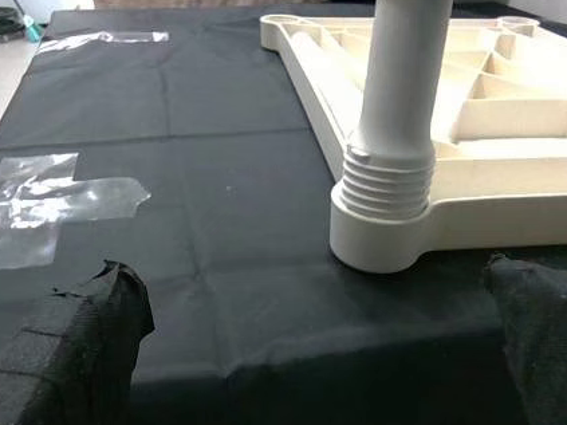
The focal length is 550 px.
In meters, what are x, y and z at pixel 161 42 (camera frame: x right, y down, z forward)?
(-0.166, -0.232, 0.745)

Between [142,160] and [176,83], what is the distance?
0.638 feet

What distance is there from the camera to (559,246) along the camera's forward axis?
1.132ft

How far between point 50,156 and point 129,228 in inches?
5.36

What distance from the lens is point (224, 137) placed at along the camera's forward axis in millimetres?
484

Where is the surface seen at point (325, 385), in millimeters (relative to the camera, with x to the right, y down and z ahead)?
(20, 84, 261)

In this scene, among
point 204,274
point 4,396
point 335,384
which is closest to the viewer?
point 4,396

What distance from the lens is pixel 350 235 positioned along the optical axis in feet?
1.016

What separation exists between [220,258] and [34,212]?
138 mm

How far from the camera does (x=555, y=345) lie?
0.080 metres

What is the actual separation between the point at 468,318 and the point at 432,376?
0.122ft

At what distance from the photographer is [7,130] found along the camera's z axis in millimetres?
481

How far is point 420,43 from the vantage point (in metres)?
0.257

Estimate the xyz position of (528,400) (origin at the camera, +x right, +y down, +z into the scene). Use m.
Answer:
(0.039, 0.030, 0.086)

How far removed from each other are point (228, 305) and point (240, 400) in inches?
2.18

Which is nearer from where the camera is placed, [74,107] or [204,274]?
[204,274]

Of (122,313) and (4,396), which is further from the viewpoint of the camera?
(122,313)

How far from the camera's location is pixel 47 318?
78mm

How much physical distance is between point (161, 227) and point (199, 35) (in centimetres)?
50.2

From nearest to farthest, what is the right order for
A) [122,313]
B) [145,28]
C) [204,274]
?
[122,313], [204,274], [145,28]

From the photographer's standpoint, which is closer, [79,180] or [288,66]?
[79,180]

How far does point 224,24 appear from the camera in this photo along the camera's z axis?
0.841 m

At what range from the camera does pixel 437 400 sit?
0.903 feet
